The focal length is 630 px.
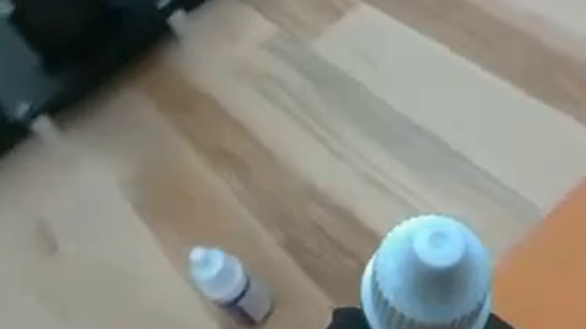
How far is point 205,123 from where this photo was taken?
0.364m

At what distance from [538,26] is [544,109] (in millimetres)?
56

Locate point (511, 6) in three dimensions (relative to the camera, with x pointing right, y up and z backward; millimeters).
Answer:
(114, 82, -326)

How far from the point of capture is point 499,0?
332 mm

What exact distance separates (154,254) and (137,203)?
0.040 m

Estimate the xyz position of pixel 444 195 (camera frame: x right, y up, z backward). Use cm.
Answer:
(6.6, -1.3, -26.9)

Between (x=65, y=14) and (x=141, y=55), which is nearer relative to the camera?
(x=65, y=14)

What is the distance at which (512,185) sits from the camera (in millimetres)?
258

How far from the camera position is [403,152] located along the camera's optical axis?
29.3cm

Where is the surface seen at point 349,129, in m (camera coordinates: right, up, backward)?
(0.029, 0.017, -0.317)

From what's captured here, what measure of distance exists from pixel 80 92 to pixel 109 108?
0.025m

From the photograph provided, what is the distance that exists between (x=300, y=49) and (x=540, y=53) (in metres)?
0.136

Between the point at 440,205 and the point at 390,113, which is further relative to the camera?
the point at 390,113

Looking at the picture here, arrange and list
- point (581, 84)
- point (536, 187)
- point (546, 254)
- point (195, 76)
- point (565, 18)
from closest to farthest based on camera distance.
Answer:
point (546, 254)
point (536, 187)
point (581, 84)
point (565, 18)
point (195, 76)

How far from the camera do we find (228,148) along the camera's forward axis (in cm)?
34.3

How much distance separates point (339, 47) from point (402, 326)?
29.2cm

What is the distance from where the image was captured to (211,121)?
14.30 inches

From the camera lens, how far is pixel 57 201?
1.227 ft

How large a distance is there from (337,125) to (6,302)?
0.195 m

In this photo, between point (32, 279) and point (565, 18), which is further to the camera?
point (32, 279)

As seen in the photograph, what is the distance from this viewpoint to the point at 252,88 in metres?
0.368

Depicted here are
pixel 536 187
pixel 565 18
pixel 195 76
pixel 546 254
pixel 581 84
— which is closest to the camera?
pixel 546 254

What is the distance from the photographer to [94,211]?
355mm
